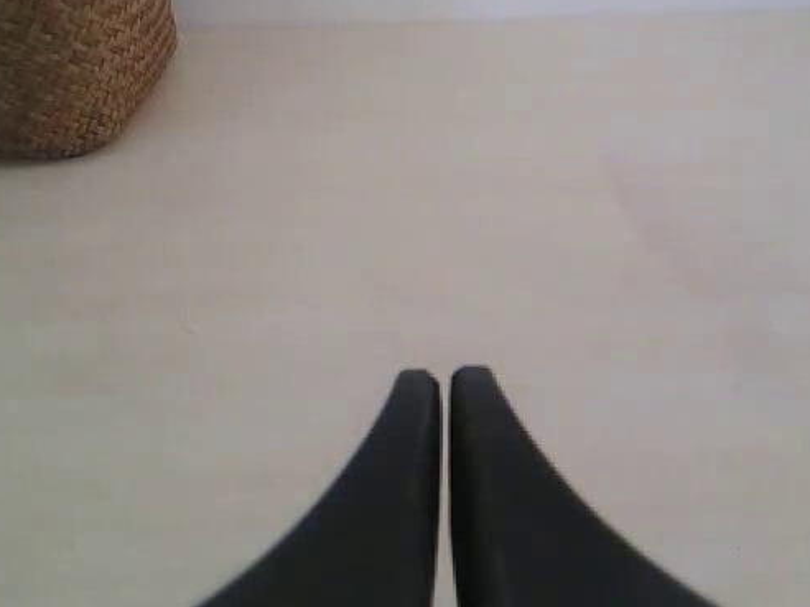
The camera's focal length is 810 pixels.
Q: How much left-right adjustment before the fingers are lined up with the wicker basket near [41, 4]? Tell me briefly.
A: 21.2 cm to the left, approximately.
Q: Depth to the wicker basket near [41, 4], please. Tell me briefly.
A: The depth is 43.5 cm.
